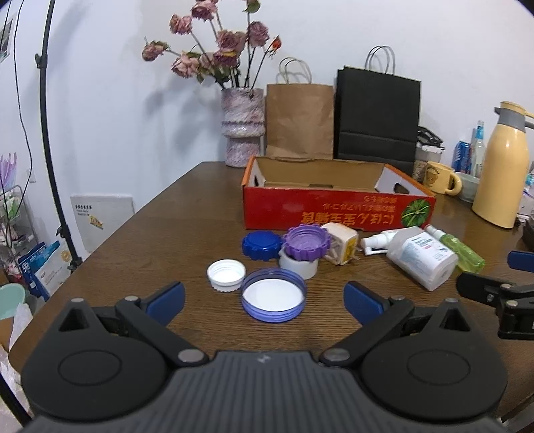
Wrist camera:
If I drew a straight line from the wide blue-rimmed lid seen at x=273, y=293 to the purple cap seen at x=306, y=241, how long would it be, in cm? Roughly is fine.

7 cm

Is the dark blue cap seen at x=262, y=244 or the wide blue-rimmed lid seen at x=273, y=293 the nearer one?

the wide blue-rimmed lid

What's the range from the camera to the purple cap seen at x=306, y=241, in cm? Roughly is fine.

28 cm

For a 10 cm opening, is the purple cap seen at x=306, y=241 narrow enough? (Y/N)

Y

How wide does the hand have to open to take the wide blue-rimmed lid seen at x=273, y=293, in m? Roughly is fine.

0.07 m

